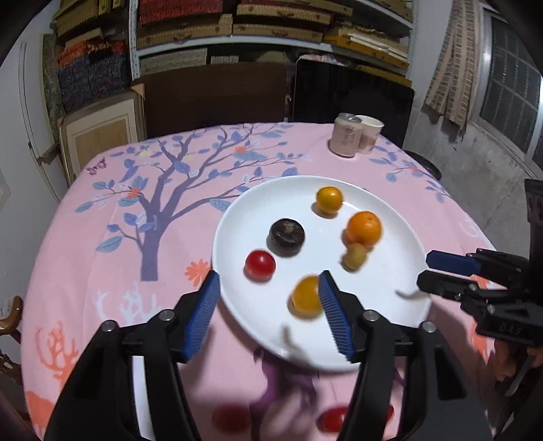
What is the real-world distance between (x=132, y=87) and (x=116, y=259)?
1.123 m

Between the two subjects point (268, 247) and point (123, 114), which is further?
point (123, 114)

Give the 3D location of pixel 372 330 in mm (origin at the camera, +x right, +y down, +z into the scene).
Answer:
(40, 41, 65)

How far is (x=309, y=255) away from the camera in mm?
238

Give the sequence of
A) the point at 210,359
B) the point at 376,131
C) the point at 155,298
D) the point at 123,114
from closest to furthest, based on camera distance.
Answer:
the point at 210,359 < the point at 155,298 < the point at 376,131 < the point at 123,114

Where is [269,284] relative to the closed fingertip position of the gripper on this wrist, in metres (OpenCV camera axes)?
(0.001, 0.028, 0.077)

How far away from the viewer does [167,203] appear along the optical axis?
0.940ft

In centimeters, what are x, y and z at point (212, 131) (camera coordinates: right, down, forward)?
(-13.9, -22.9, 46.9)

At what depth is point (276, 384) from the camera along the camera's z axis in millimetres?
144

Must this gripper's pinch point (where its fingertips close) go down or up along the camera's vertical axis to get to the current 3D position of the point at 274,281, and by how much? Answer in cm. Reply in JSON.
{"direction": "down", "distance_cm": 2.5}

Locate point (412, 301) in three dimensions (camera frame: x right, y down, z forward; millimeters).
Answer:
(161, 87, 181)

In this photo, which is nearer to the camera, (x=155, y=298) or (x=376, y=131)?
(x=155, y=298)

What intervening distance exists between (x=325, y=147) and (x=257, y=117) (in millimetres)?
849

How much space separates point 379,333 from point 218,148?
0.428m

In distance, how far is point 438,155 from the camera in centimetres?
112.8

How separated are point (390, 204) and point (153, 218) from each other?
389 mm

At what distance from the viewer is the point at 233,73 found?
3.059ft

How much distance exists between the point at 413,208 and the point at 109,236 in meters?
0.512

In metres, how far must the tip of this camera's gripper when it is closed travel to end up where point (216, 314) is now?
0.093

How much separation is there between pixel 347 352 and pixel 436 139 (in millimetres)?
1757

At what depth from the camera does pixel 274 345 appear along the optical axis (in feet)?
0.455

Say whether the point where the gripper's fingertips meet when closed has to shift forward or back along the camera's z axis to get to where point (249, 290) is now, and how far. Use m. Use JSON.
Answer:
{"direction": "forward", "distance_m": 0.062}

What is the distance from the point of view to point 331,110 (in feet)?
3.644

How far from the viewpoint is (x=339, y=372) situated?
0.151 metres

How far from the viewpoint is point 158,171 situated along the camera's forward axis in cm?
34.3

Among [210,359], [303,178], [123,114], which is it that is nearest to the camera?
[210,359]

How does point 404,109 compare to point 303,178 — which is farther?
point 404,109
